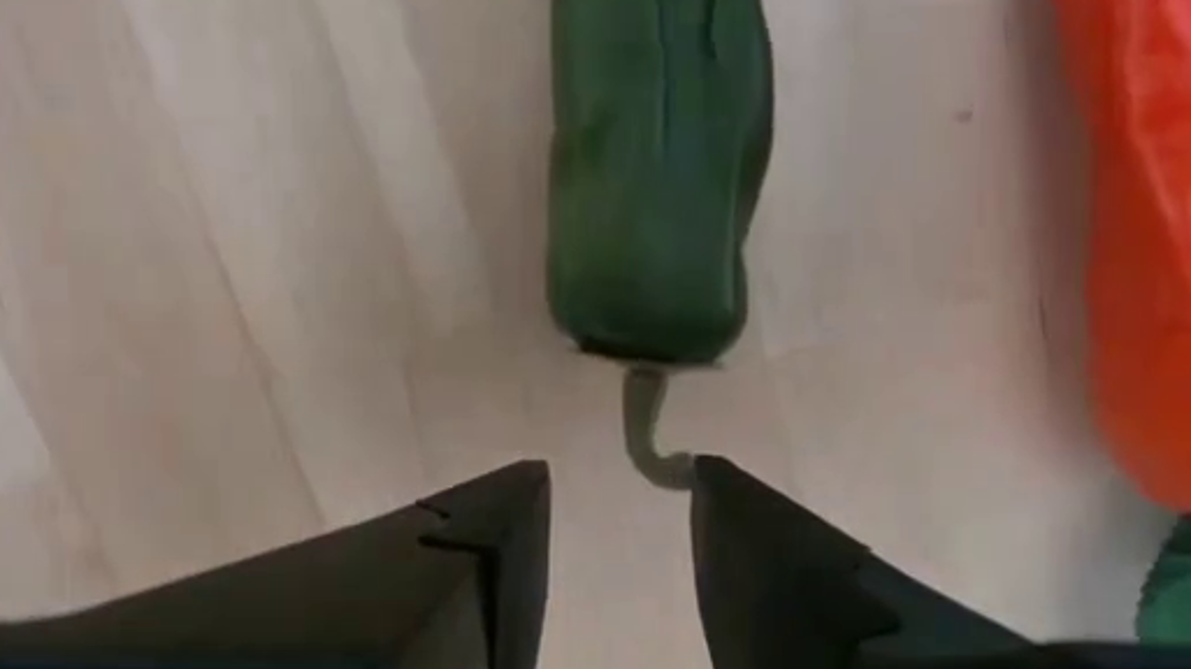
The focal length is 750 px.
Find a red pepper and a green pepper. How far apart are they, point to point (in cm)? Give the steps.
Red pepper: pixel (1178, 224), depth ≈ 11.6 cm
Green pepper: pixel (655, 156), depth ≈ 10.0 cm
Offset in the image plane ≈ 8.5 cm
Depth offset = 11.6 − 10.0 = 1.6 cm
Distance = √(offset in the image plane² + depth offset²) = √(8.5² + 1.6²) = 8.6 cm
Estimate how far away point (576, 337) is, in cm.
10.6
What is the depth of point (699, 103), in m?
0.10
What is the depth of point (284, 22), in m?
0.13
